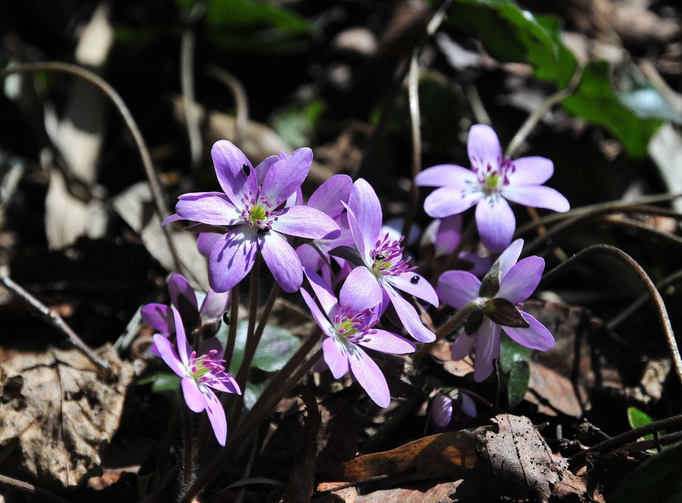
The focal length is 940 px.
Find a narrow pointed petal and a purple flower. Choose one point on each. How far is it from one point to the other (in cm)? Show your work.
Narrow pointed petal: at (306, 223), depth ≈ 13.3 cm
Purple flower: at (256, 216), depth ≈ 13.3 cm
Offset in the image plane ≈ 0.7 cm
Depth offset = 13.3 - 13.3 = 0.0 cm
Distance = √(offset in the image plane² + depth offset²) = √(0.7² + 0.0²) = 0.7 cm
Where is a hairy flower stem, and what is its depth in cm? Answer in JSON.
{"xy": [448, 328], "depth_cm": 14.5}
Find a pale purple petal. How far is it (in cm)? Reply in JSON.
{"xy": [365, 211], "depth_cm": 13.6}
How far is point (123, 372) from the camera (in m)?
0.161
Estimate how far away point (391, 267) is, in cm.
14.0
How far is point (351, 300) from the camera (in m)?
0.130
